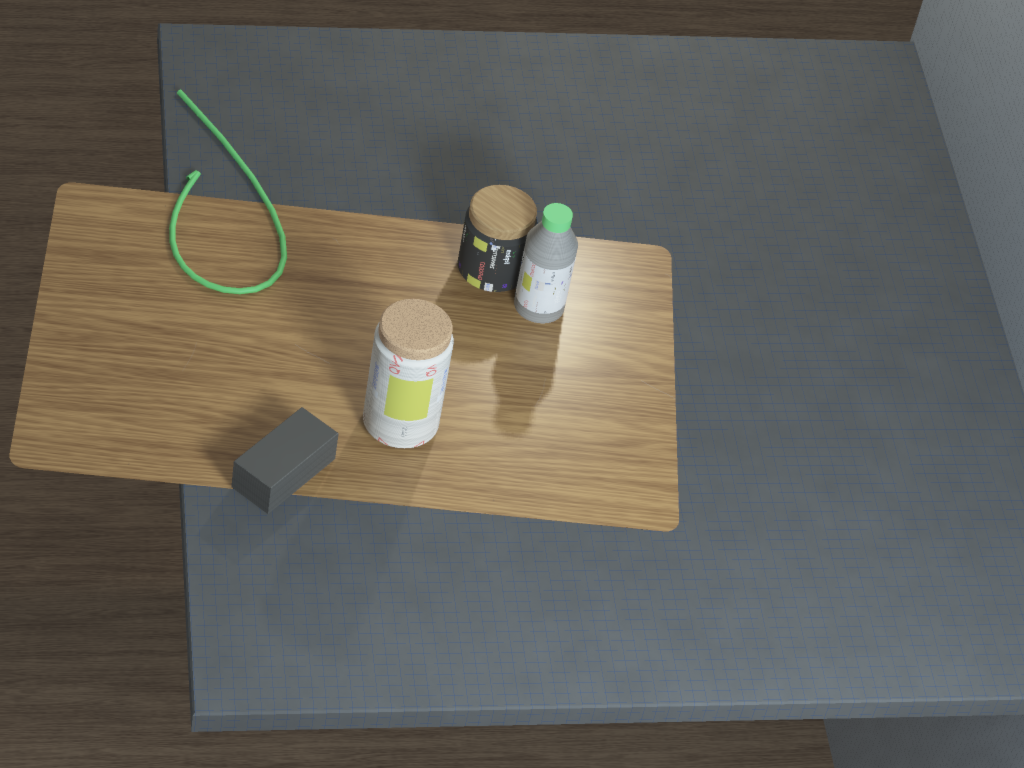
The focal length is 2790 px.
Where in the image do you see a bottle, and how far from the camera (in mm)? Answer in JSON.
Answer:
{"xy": [547, 266], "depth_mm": 2860}

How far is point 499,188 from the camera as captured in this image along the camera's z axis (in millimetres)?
2914

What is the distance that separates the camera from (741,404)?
2.885m

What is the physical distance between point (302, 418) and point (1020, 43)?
2.868 feet

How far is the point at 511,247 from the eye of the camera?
288.9 centimetres

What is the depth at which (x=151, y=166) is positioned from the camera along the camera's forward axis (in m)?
4.192

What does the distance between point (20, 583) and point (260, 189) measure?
2.923 ft

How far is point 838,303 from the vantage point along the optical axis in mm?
3002

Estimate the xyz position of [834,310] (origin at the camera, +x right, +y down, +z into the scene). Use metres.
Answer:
(0.347, -0.079, 2.995)

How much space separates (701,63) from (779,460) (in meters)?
0.599

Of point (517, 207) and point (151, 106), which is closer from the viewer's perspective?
point (517, 207)

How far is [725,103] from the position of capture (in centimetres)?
319.3

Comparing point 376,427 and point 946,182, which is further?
point 946,182

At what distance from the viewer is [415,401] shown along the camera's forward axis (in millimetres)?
2724

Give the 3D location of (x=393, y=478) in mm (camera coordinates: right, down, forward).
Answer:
(-117, 93, 2756)

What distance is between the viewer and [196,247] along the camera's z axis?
2929mm

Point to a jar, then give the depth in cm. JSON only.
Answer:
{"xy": [495, 237], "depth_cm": 288.1}

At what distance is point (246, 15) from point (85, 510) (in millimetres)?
1045

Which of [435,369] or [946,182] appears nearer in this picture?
[435,369]
